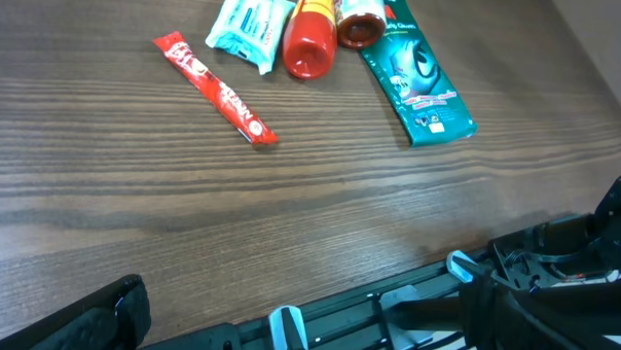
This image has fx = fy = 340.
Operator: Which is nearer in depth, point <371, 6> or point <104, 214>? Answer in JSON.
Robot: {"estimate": "point <104, 214>"}
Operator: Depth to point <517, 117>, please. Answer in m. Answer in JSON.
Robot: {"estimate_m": 0.555}
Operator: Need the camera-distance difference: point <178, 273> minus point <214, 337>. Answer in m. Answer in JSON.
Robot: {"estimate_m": 0.036}
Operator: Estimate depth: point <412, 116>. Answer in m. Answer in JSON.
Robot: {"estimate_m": 0.427}
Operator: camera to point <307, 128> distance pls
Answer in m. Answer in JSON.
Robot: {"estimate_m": 0.375}
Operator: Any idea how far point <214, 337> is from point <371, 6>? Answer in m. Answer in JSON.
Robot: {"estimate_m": 0.386}
